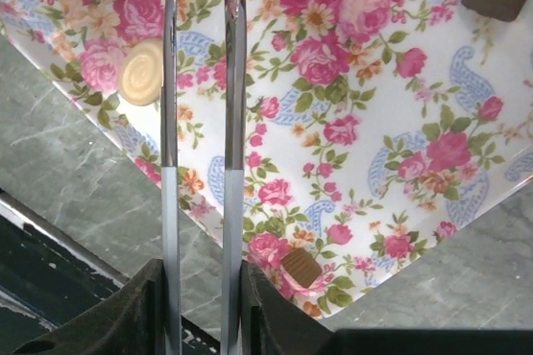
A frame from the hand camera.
**Question:** Is the dark brown chocolate seen at column 498, row 11 still farther away than 23 centimeters along the line the tool tip is pointing?
**Answer:** No.

**Question:** Is the dark brown chocolate seen at column 498, row 11 sitting left or right of the fingertips?
**Answer:** Right.

**Question:** If the gripper were to line up with the floral tray seen at column 420, row 102, would it shift left or right?
**Answer:** Right.

